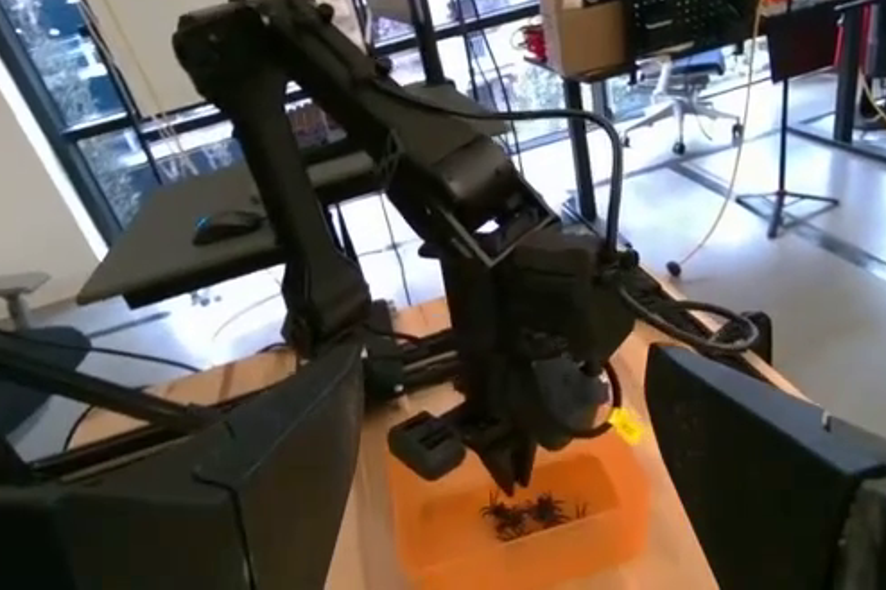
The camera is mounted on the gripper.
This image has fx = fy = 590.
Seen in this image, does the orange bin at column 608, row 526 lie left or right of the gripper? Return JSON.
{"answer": "right"}
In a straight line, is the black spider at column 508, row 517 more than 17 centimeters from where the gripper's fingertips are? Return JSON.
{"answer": true}
